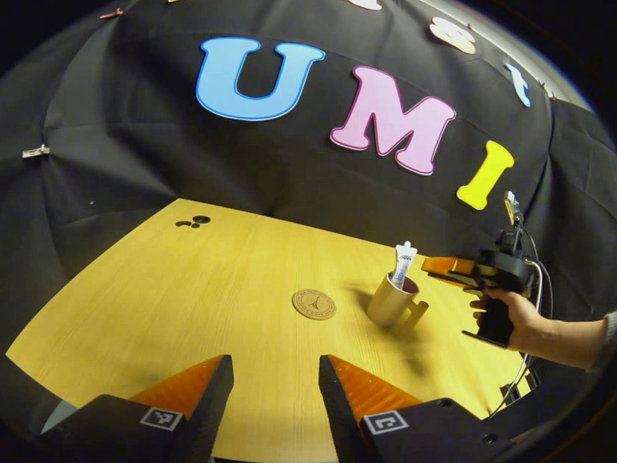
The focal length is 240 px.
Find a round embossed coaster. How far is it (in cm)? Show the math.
Location: (314, 305)
Edges: (293, 295), (334, 313)
Size in pixels = √((334 - 293)² + (313 - 295)²) = 45 px
True size ≈ 9.2 cm
Depth = focal length · true size / size in pixels = 240 · 9.2 / 45 = 49.1 cm
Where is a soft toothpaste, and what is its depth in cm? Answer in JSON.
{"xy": [403, 264], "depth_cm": 41.9}
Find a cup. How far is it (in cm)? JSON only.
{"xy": [394, 302], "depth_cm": 41.9}
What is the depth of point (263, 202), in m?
0.744
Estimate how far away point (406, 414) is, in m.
0.068
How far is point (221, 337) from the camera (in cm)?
33.9
